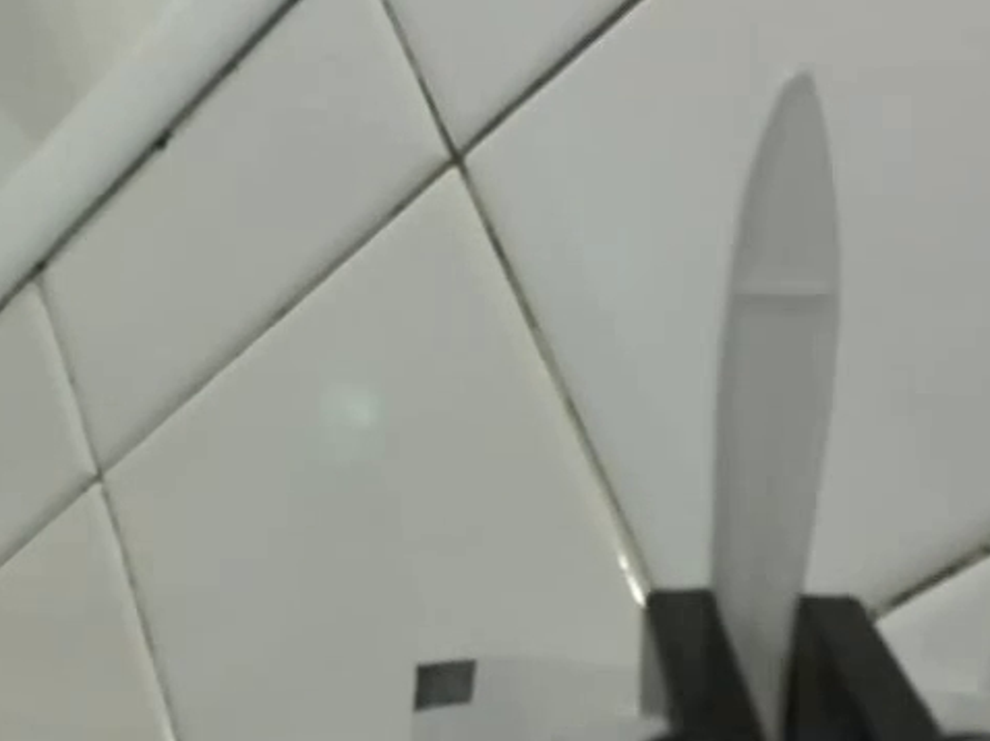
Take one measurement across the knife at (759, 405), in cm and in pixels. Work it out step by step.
Physical size ≈ 1.3 cm
Endpoints: (716, 401), (831, 413)
Apparent size = √((831 − 716)² + (413 − 401)²) = 116 px
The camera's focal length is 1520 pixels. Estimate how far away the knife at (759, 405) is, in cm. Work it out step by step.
Depth = focal length × physical size / apparent size = 1520 × 1.3 / 116 = 17.0 cm
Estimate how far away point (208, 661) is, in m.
0.308
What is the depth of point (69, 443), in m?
0.344
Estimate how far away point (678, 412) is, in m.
0.247
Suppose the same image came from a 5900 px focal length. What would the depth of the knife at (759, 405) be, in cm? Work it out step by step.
Depth = focal length × physical size / apparent size = 5900 × 1.3 / 116 = 66.1 cm
